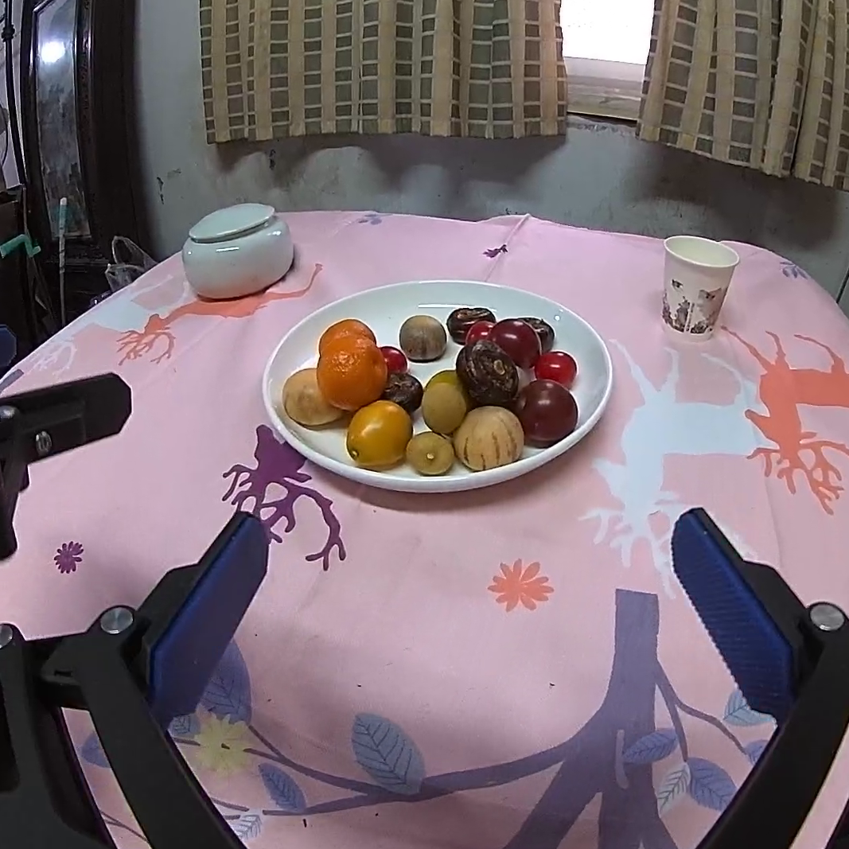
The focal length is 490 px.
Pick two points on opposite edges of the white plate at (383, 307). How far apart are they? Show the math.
Actual span ≈ 24.4 cm
Edges: (262, 387), (611, 387)
Span in pixels = 611 − 262 = 349 px
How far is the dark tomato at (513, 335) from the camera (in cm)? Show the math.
Actual span ≈ 3.9 cm
Edges: (499, 322), (536, 357)
Span in pixels = √((536 − 499)² + (357 − 322)²) = 51 px
Depth = focal length × actual span / span in pixels = 490 × 3.9 / 51 = 37.5 cm
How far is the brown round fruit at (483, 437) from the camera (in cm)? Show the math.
Actual span ≈ 4.1 cm
Edges: (453, 446), (521, 428)
Span in pixels = √((521 − 453)² + (446 − 428)²) = 70 px
Depth = focal length × actual span / span in pixels = 490 × 4.1 / 70 = 28.7 cm
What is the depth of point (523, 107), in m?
0.87
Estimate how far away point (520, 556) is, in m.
0.26
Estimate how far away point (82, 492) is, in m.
0.27
